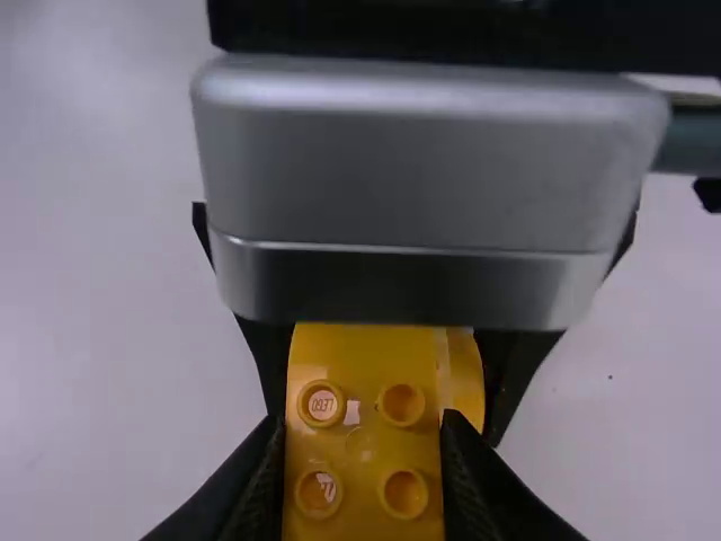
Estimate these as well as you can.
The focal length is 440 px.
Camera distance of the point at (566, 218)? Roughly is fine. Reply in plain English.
Looking through the camera, the point at (566, 218) is about 4 cm away.
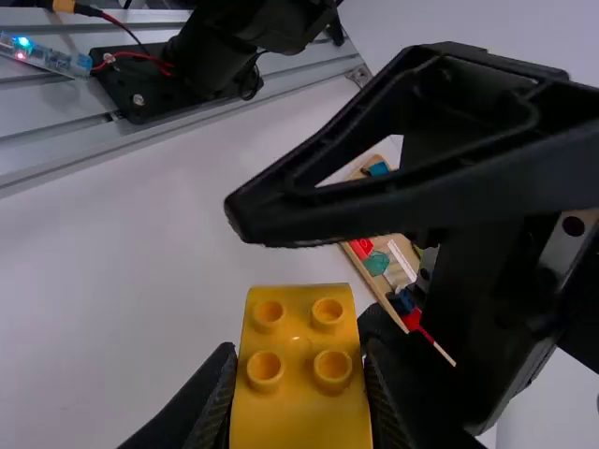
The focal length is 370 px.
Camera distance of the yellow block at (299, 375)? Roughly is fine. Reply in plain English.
Looking through the camera, the yellow block at (299, 375) is about 9 cm away.
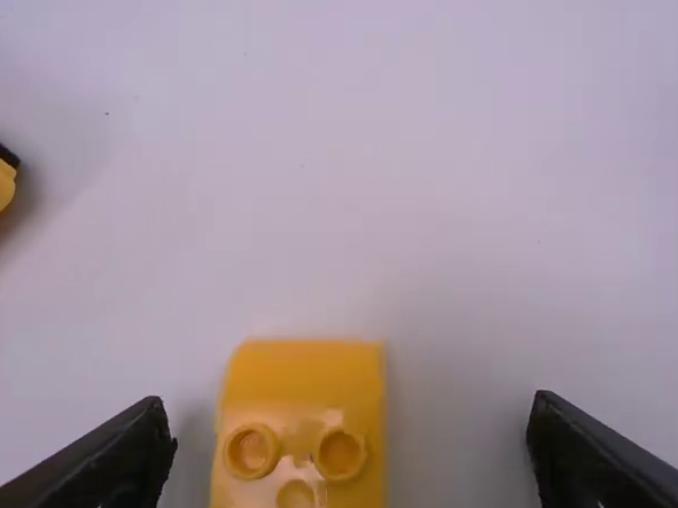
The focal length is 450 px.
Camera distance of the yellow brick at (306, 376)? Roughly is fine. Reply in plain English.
Looking through the camera, the yellow brick at (306, 376) is about 9 cm away.
